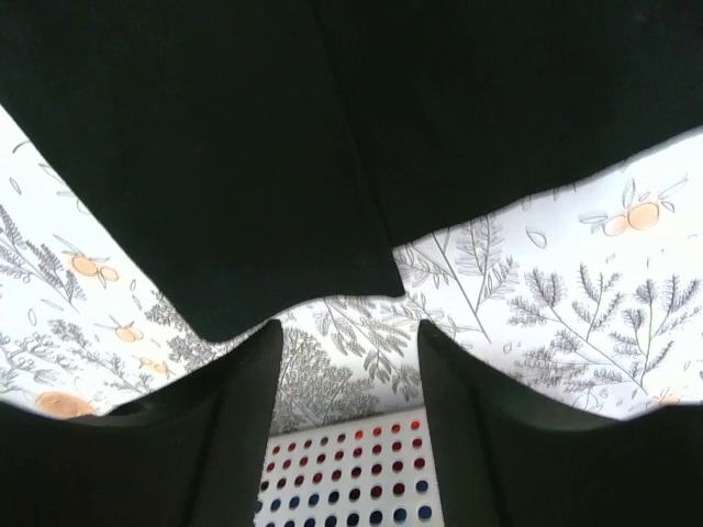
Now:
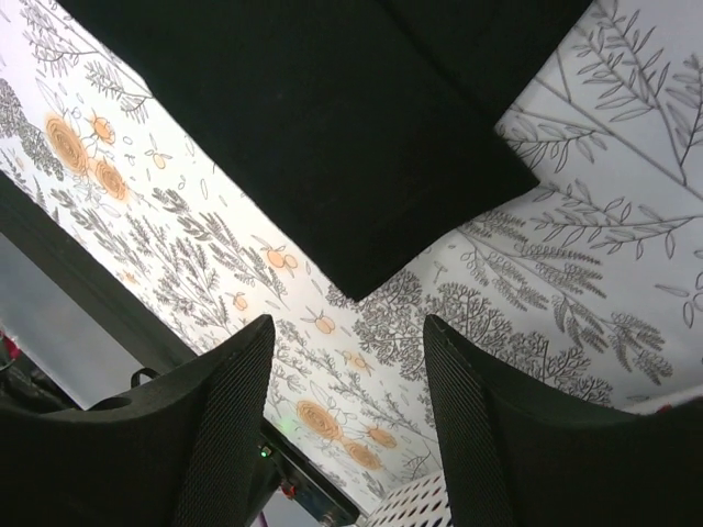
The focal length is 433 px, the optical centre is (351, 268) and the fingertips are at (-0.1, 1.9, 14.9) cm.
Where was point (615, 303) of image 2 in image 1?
[407, 360]
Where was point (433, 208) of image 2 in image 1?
[314, 284]
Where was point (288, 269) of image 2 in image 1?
[100, 279]
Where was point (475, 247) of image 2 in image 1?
[329, 312]
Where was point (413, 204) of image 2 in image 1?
[298, 278]
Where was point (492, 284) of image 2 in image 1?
[330, 336]
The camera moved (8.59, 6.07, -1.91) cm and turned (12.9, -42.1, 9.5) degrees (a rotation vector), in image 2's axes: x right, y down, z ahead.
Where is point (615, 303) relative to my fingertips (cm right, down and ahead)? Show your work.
In image 1: (407, 360)
Lens distortion: small
Corrected for the turn = (407, 360) rotated by (-12.9, 42.1, -9.5) degrees = (939, 506)
Parallax in x = 939 - 615 = 324 px
Pixels from centre = 939 - 351 = 588 px
Depth = (focal length * move right - pixels from centre * move ahead) / parallax = (433 * 8.59 - 588 * (-1.91)) / 324 = (3719.47 - (-1123.08)) / 324 = 4842.55 / 324 = 14.9 cm
Right of the camera = (x - centre x) * depth / focal length = (615 - 351) * 14.9 / 433 = 9.1 cm
Down from the camera = (y - centre y) * depth / focal length = (303 - 268) * 14.9 / 433 = 1.2 cm
From the fingertips = (right, down, depth) - fingertips = (9.1, 1.2, 14.9) - (-0.1, 1.9, 14.9) = (9.2, -0.7, 0.0) cm
Between the fingers? no
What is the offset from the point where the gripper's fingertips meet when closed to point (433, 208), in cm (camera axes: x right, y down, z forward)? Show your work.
In image 1: (314, 284)
Lens distortion: small
Corrected for the turn = (314, 284) rotated by (-12.9, 42.1, -9.5) degrees = (702, 381)
Parallax in x = 702 - 433 = 269 px
Pixels from centre = 702 - 351 = 351 px
Depth = (focal length * move right - pixels from centre * move ahead) / parallax = (433 * 8.59 - 351 * (-1.91)) / 269 = (3719.47 - (-670.41)) / 269 = 4389.88 / 269 = 16.3 cm
Right of the camera = (x - centre x) * depth / focal length = (433 - 351) * 16.3 / 433 = 3.1 cm
Down from the camera = (y - centre y) * depth / focal length = (208 - 268) * 16.3 / 433 = -2.3 cm
From the fingertips = (right, down, depth) - fingertips = (3.1, -2.3, 16.3) - (-0.1, 1.9, 14.9) = (3.2, -4.2, 1.4) cm
Between the fingers? no
